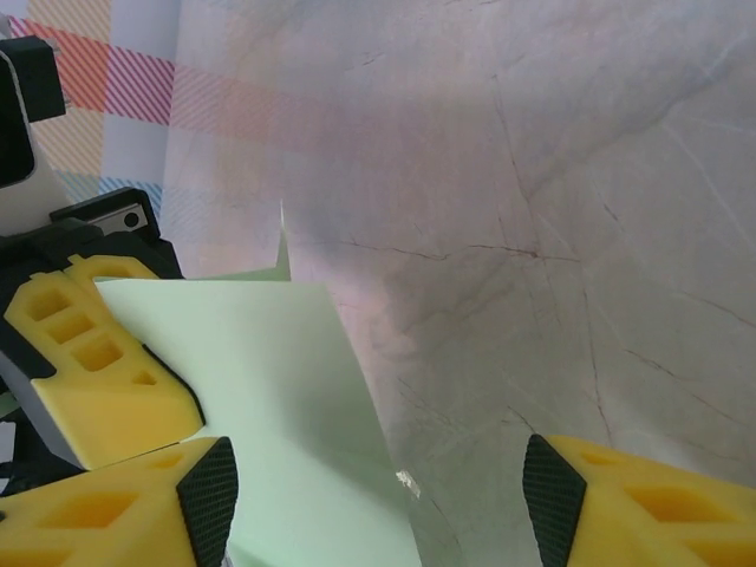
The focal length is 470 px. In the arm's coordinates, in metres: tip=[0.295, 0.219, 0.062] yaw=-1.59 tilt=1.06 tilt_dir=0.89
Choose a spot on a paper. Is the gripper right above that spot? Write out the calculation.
Paper: pixel (261, 349)
Spot straight below the gripper: (544, 427)
Error right in the image ≈ -0.018 m
Error up in the image ≈ 0.022 m
Image right, in the arm's axes = (cos(yaw), sin(yaw)) = (cos(-1.59), sin(-1.59)) = (-0.019, -1.000)
Image up, in the arm's axes = (-sin(yaw), cos(yaw)) = (1.000, -0.019)
Move = error right × image right + error up × image up = -0.018 × (-0.019, -1.000) + 0.022 × (1.000, -0.019) = (0.022, 0.018) m
Goal = tip + move = (0.295, 0.219) + (0.022, 0.018) = (0.317, 0.237) m
Length of the move = √(0.022² + 0.018²) = 0.028 m
Lined up (within 0.02 m)? 0.028 ≥ 0.02, so no
